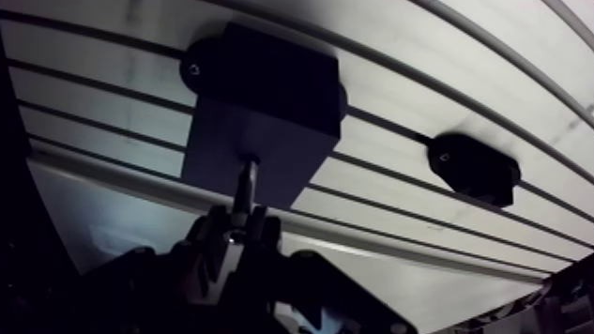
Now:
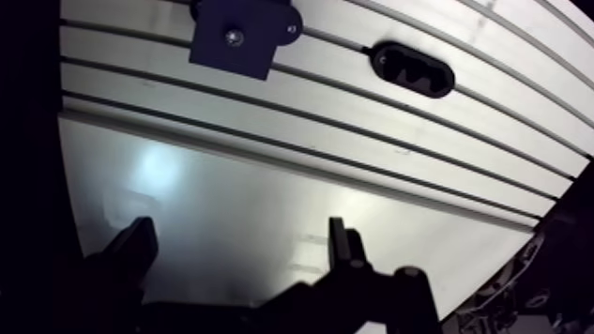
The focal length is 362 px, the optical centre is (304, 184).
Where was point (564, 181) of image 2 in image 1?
[587, 250]
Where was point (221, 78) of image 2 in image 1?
hidden
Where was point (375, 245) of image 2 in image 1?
[384, 289]
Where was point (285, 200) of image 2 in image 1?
hidden
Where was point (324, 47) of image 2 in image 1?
[370, 132]
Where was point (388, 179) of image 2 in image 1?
[412, 246]
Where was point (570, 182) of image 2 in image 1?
[592, 251]
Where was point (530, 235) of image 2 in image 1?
[540, 286]
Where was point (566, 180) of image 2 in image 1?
[589, 250]
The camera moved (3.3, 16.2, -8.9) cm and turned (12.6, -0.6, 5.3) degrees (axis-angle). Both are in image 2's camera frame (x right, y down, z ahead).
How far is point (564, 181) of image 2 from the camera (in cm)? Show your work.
Match in image 1: (587, 250)
Lens distortion: too large to triangulate
Depth: about 49.3 cm
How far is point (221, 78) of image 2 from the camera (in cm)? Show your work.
Match in image 1: hidden, so can't triangulate
Depth: about 38.8 cm
